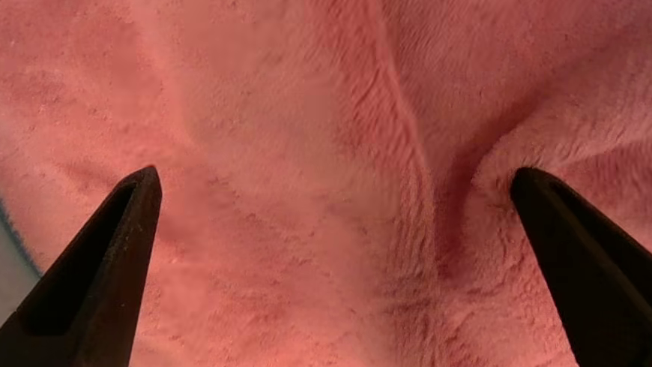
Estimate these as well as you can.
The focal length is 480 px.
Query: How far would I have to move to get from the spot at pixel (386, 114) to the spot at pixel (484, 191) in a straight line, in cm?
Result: 3.6 cm
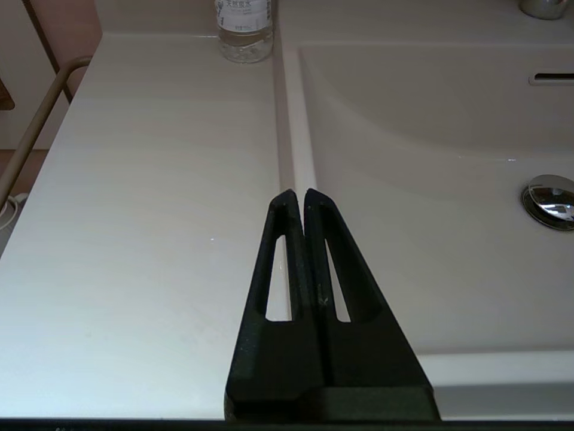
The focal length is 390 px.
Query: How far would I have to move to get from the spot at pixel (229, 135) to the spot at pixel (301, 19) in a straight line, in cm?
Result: 16.9 cm
